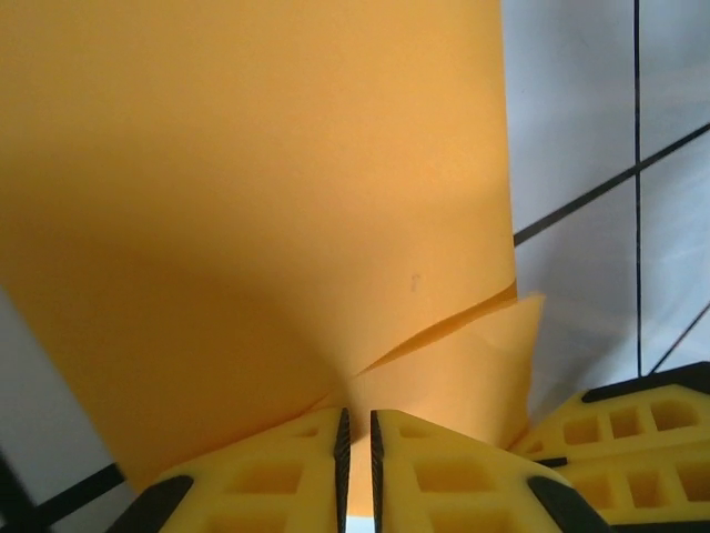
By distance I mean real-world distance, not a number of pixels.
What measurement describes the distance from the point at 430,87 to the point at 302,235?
0.145 feet

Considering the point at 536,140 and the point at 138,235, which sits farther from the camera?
the point at 536,140

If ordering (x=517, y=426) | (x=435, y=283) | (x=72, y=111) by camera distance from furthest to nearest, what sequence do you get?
(x=517, y=426)
(x=435, y=283)
(x=72, y=111)

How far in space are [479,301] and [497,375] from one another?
0.026 m

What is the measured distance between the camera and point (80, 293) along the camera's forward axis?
0.200 ft

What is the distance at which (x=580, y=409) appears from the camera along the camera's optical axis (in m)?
0.136

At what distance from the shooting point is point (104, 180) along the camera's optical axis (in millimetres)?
60

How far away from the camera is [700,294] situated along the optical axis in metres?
0.232

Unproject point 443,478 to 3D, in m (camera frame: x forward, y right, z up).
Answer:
(0.071, 0.015, -0.034)

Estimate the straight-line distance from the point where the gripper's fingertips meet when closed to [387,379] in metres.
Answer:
0.013

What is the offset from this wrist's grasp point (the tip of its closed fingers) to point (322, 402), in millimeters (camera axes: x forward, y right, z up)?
(-3, -8, 7)

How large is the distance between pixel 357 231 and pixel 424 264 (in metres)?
0.022

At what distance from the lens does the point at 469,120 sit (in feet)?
0.342

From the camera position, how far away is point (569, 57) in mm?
127

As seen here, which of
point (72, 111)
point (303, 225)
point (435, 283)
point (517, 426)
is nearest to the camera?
point (72, 111)

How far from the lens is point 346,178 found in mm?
85

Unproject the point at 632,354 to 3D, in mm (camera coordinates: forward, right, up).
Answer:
(188, 121, -37)

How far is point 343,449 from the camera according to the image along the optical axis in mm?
78

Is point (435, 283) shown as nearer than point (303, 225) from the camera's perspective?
No

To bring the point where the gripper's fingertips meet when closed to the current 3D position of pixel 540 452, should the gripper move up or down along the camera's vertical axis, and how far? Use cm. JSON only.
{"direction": "down", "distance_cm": 2.1}

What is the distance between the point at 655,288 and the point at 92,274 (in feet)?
0.705

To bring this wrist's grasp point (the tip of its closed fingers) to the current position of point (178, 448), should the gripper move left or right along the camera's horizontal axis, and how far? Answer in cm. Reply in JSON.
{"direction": "left", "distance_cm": 3.1}

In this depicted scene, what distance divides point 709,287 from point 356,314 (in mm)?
243

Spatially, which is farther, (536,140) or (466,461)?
(536,140)

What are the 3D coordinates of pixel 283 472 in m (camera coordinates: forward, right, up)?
(0.071, -0.011, -0.033)

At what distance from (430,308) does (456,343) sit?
0.015 metres

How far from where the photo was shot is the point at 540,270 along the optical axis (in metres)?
0.134
